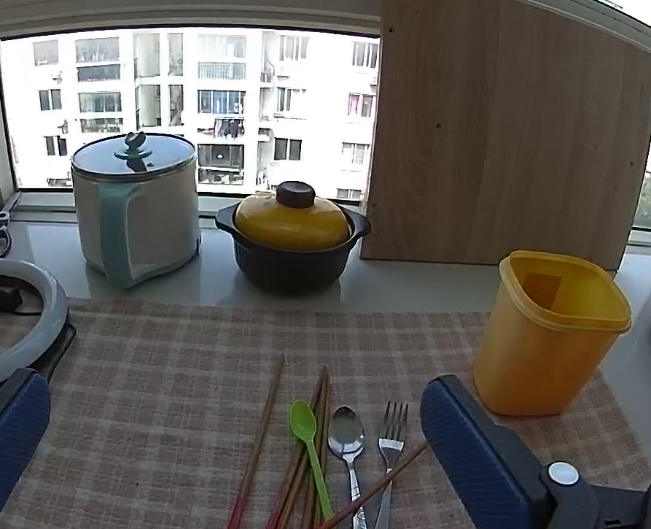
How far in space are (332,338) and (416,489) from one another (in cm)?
20.4

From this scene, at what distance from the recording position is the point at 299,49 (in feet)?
2.05

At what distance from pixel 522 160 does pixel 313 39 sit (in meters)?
0.37

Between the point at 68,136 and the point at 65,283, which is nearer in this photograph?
the point at 65,283

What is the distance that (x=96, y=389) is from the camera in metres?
0.38

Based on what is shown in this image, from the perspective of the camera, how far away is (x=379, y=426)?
0.41 metres

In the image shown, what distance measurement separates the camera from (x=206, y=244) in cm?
64.1

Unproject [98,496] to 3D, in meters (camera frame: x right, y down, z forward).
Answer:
(-0.171, 0.191, 0.292)

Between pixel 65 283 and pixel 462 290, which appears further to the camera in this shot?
pixel 462 290

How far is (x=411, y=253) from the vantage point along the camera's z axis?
67.4cm

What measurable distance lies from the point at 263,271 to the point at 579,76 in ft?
1.89

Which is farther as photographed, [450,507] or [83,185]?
[83,185]

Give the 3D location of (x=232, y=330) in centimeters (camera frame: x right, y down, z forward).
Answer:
(-10.4, 7.4, 49.4)

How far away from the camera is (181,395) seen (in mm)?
402

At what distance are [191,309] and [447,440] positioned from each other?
0.45 m

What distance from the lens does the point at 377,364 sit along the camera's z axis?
1.576 feet

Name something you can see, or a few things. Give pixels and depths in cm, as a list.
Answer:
- checked cloth [142,371]: 41.6 cm

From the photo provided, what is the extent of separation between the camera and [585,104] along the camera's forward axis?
0.61m
